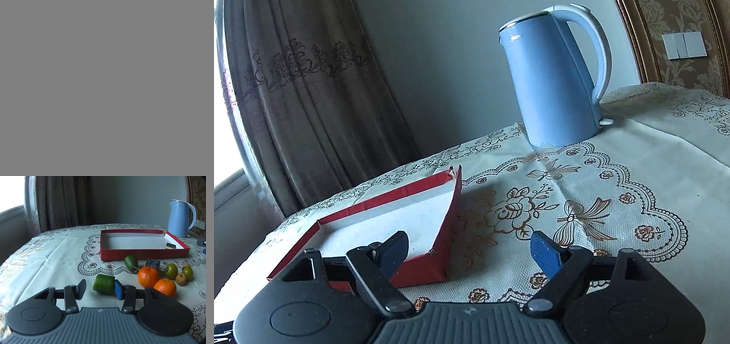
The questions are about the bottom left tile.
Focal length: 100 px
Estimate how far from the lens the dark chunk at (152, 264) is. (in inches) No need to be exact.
Around 7 in
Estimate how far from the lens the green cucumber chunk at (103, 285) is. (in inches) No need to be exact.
Around 6 in
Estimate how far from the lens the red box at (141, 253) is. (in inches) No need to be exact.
Around 9 in
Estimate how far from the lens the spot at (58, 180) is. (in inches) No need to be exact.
Around 24 in
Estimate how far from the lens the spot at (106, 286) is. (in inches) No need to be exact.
Around 6 in
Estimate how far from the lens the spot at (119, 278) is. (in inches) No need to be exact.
Around 8 in
